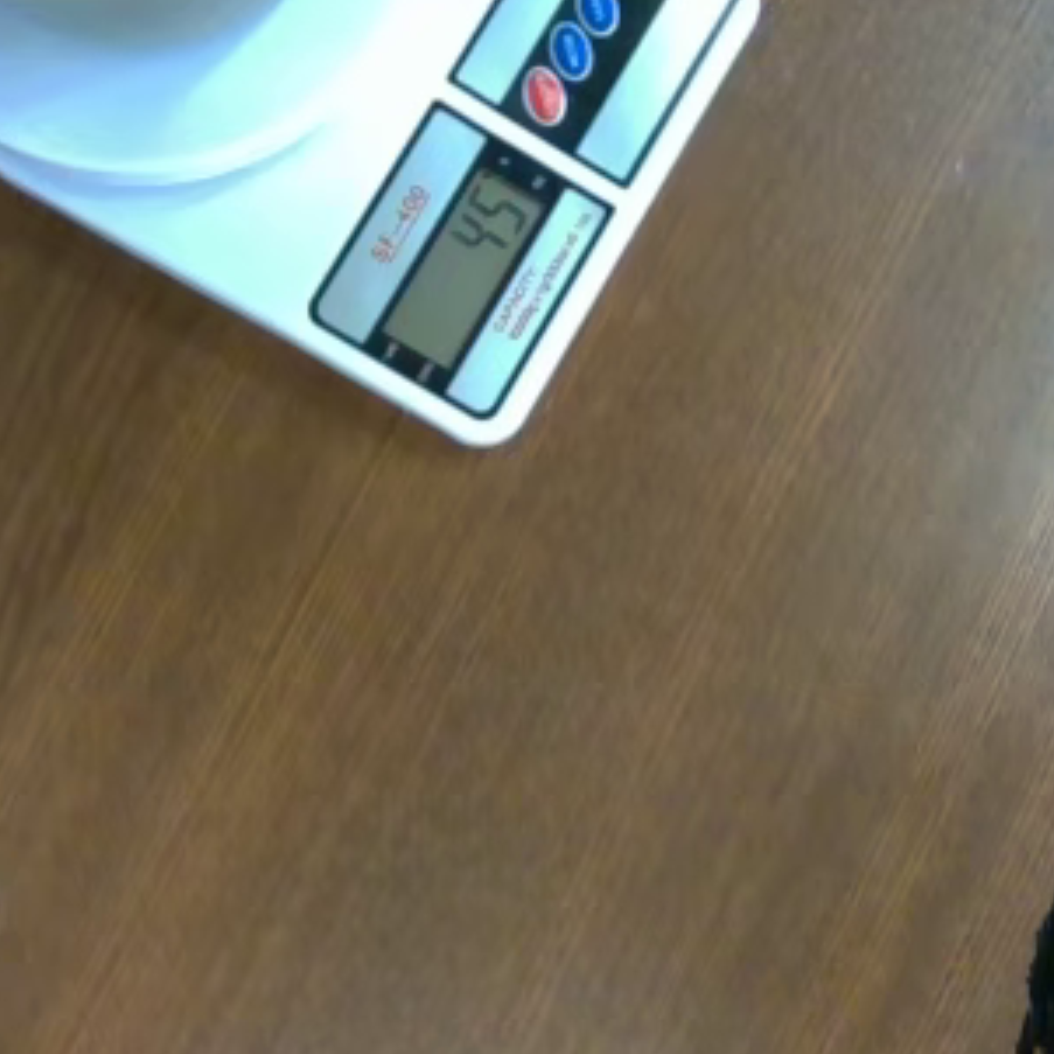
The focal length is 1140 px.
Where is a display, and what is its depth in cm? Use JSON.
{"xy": [477, 246], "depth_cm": 29.9}
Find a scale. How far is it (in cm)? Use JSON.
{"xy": [362, 120], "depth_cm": 29.7}
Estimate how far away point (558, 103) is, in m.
0.30
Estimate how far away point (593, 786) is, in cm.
30.3
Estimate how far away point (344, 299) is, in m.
0.29
